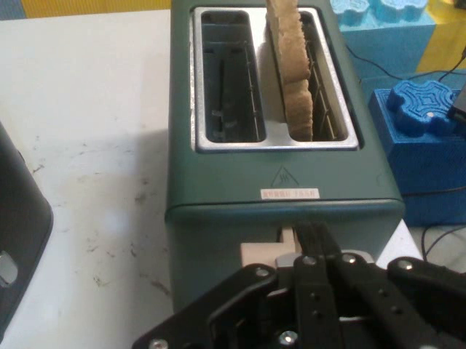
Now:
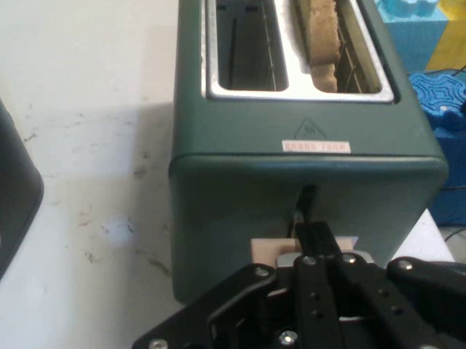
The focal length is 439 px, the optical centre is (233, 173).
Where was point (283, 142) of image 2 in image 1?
[261, 190]
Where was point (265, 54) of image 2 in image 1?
[249, 98]
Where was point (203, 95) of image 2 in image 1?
[193, 148]
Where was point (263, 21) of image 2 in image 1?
[246, 66]
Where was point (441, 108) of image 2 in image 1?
[428, 115]
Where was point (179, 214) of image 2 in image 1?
[175, 251]
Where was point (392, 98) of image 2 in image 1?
[356, 144]
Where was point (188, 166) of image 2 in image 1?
[181, 215]
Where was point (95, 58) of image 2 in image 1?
[95, 88]
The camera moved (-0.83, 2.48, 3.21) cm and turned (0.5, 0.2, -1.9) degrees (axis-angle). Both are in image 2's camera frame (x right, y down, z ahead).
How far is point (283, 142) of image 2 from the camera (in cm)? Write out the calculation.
In image 1: (261, 190)
Lens distortion: small
With the camera's turn undone = (261, 190) rotated by (-0.5, -0.2, 1.9) degrees = (259, 195)
Disparity in y = 195 − 142 = 53 px
Pixels from centre = 195 − 173 = 22 px
Depth = (focal length × move down − pixels from centre × move ahead) ÷ disparity = (439 × 2.48 − 22 × 3.21) ÷ 53 = (1088.72 − 70.62) ÷ 53 = 1018.1 ÷ 53 = 19.2 cm
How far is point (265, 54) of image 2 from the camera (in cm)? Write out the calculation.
In image 1: (249, 98)
Lens distortion: small
With the camera's turn undone = (249, 98) rotated by (-0.5, -0.2, 1.9) degrees = (250, 102)
Disparity in y = 102 − 54 = 48 px
Pixels from centre = 102 − 173 = -71 px
Depth = (focal length × move down − pixels from centre × move ahead) ÷ disparity = (439 × 2.48 − (-71) × 3.21) ÷ 48 = (1088.72 − (-227.91)) ÷ 48 = 1316.63 ÷ 48 = 27.4 cm
